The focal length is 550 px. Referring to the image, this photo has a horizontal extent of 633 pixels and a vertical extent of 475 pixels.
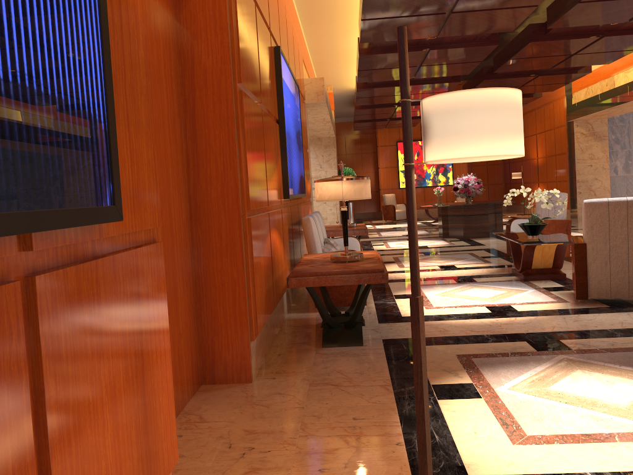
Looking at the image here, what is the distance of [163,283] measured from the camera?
5.99 feet

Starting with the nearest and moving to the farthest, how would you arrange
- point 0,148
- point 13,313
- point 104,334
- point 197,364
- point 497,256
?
point 0,148
point 13,313
point 104,334
point 197,364
point 497,256

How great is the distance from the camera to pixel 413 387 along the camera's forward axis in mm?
3208

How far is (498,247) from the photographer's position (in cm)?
985

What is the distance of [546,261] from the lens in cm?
639

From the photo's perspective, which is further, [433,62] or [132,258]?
[433,62]

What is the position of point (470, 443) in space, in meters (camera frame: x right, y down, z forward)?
(0.70, 1.03, 2.47)

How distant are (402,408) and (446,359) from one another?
89cm

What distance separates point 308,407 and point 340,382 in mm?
415

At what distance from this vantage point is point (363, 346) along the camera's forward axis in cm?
411

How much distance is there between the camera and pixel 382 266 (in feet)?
13.2

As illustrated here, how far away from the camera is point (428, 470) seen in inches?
67.1

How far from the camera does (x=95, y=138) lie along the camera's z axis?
128 cm

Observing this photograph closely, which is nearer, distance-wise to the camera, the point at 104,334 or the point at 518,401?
the point at 104,334

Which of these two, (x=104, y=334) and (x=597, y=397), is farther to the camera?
(x=597, y=397)

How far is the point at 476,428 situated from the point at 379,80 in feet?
29.0

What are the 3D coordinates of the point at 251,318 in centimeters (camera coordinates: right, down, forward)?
(-41, 65, 347)

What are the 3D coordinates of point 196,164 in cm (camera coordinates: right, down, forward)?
(-75, -32, 342)

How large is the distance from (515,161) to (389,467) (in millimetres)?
19886

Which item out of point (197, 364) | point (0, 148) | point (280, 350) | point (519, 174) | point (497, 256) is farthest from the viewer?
point (519, 174)

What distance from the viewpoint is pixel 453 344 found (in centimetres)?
401

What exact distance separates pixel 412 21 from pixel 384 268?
4.16 meters

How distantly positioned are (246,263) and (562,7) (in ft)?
19.8
